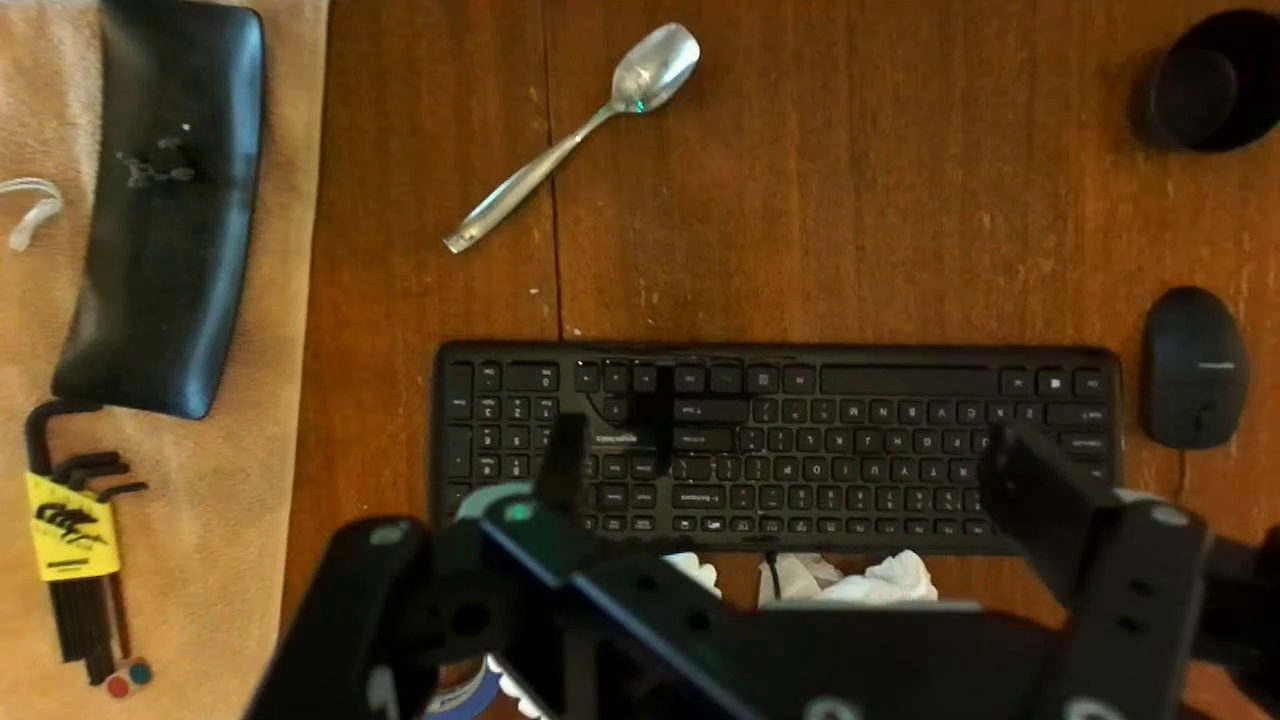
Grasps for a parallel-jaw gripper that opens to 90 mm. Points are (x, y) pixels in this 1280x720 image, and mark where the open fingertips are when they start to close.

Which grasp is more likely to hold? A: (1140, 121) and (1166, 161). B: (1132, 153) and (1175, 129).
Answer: B

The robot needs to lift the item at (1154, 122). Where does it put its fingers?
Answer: [[1111, 146], [1169, 112]]

